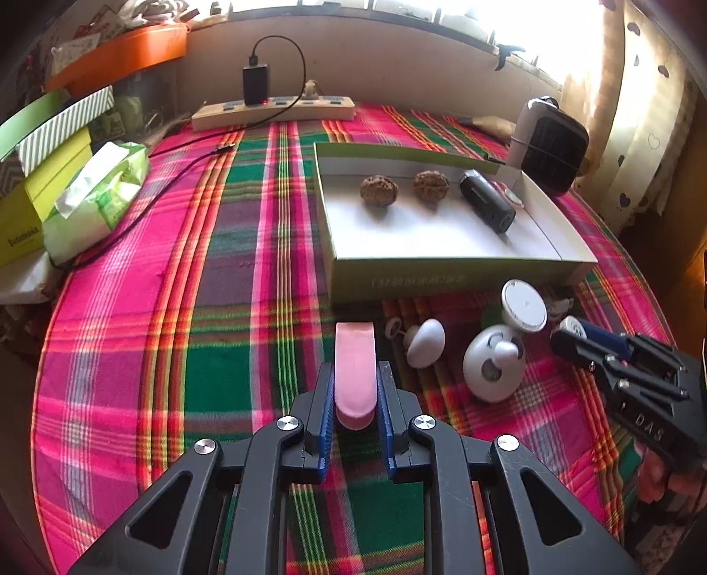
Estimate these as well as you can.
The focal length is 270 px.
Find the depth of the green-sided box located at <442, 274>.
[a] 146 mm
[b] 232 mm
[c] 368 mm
[a]
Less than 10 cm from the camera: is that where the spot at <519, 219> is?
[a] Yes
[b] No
[b]
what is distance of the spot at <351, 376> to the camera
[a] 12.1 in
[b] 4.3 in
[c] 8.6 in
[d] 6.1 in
[b]
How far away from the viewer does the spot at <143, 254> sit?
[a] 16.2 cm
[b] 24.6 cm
[a]
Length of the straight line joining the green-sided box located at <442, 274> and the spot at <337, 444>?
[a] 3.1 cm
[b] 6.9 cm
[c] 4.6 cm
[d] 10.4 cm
[d]
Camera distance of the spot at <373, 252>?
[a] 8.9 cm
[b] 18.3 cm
[b]
